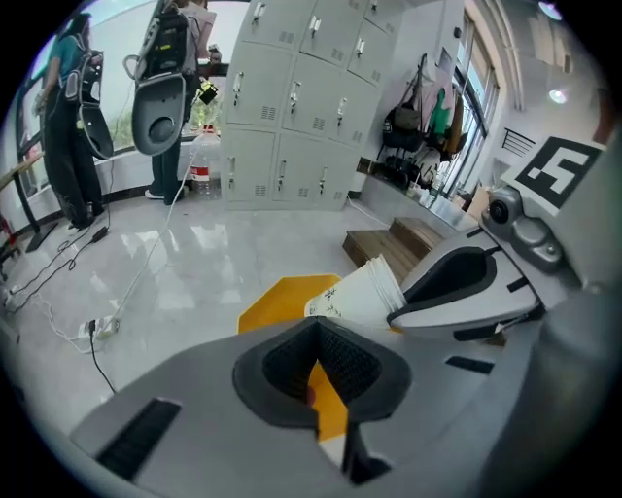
Checking point <345, 232> against point <244, 160>, the one with less depth is point <244, 160>.
Looking through the camera, point <434, 302> is about 82 millimetres away.
Weighing point <237, 205> against point <334, 300> for camera distance, the nearer is point <334, 300>.
Between point <440, 202> and point <289, 187>, the more distant from the lens is point <440, 202>.
The straight-line distance between point <434, 302> and point <440, 202> is 2015 millimetres.
